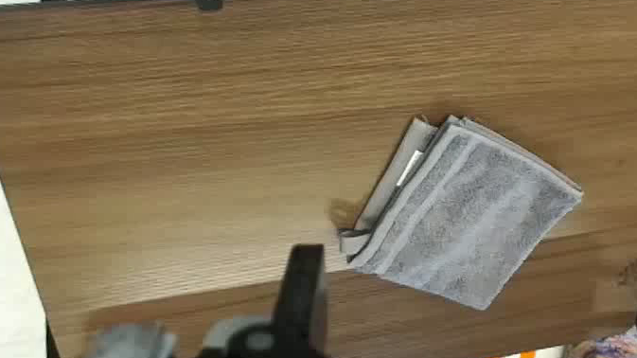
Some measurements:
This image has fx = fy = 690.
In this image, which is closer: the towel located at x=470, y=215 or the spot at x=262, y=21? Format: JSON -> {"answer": "spot at x=262, y=21"}
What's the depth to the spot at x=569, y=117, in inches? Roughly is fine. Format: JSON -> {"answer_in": 26}
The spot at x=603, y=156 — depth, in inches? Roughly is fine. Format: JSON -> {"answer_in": 27}
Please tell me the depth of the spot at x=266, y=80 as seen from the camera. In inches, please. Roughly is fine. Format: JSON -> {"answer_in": 23}
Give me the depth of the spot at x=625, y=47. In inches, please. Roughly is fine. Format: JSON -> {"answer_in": 24}
